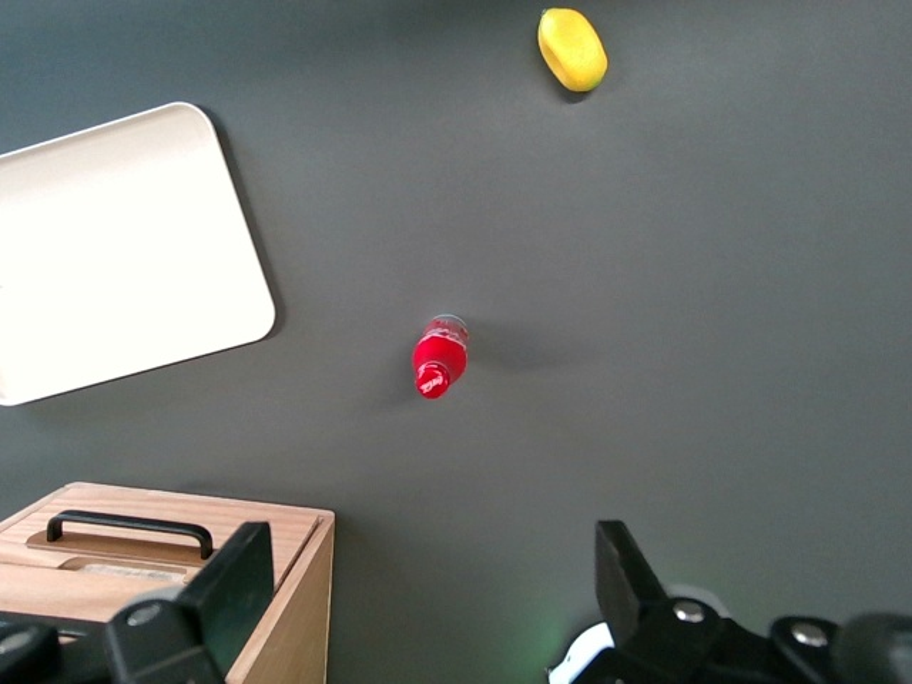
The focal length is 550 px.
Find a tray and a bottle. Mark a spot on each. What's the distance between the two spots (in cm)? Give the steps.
Tray: pixel (131, 274), depth ≈ 61.3 cm
Bottle: pixel (442, 349), depth ≈ 50.8 cm
Gap in the image plane ≈ 36.3 cm
Depth gap = 61.3 - 50.8 = 10.5 cm
Total distance = sqrt(gap in the image plane^2 + depth gap^2) = sqrt(36.3^2 + 10.5^2) = 37.8 cm
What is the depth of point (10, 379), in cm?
64.1
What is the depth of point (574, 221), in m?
0.59
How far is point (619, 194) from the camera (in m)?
0.58
